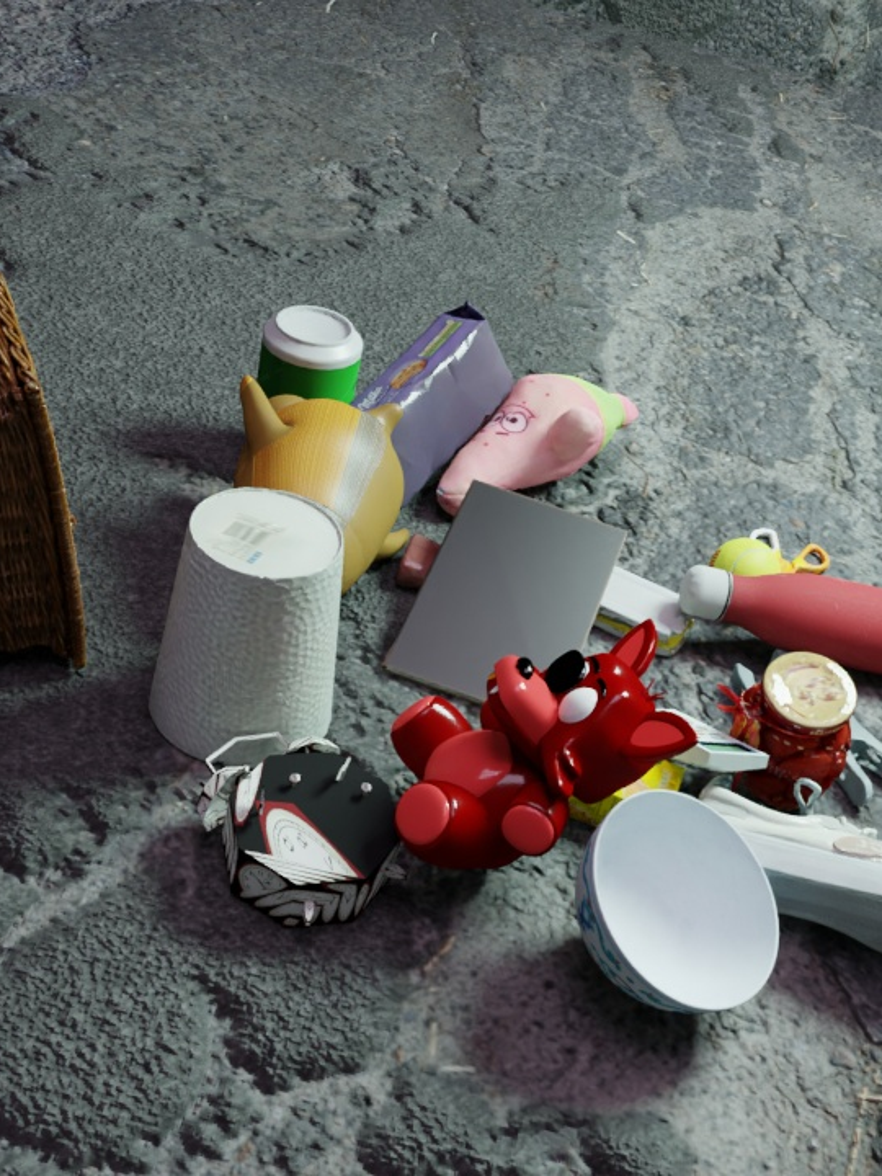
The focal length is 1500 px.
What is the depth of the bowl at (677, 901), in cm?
96.3
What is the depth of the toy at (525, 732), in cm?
99.7
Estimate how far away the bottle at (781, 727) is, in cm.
112.5
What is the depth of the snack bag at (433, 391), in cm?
136.0
